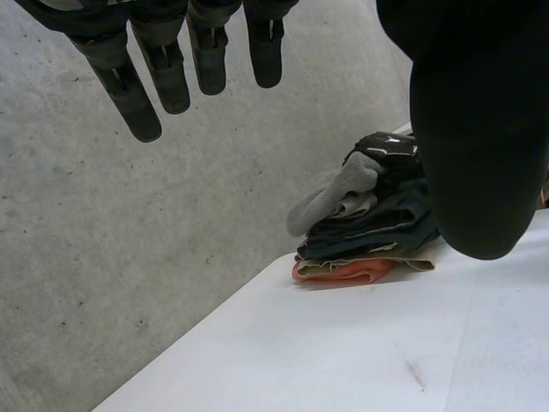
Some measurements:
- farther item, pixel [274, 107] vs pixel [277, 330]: pixel [274, 107]
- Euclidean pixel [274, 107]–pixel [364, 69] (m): 0.866
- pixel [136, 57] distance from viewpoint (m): 0.771
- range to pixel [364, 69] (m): 1.742
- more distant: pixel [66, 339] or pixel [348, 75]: pixel [348, 75]
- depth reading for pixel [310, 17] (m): 1.430
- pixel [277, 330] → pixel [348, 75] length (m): 1.372
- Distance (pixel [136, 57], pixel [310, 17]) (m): 0.933
